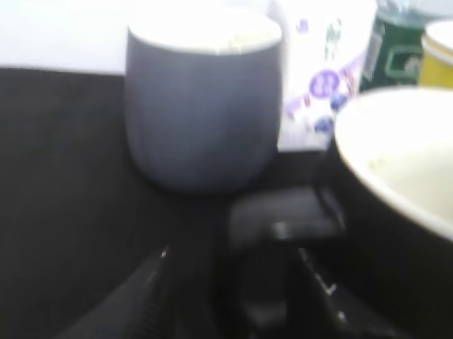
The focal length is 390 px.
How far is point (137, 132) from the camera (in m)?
0.207
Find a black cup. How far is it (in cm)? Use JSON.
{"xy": [203, 78], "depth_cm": 17.4}
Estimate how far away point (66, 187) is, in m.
0.215
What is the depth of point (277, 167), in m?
0.244
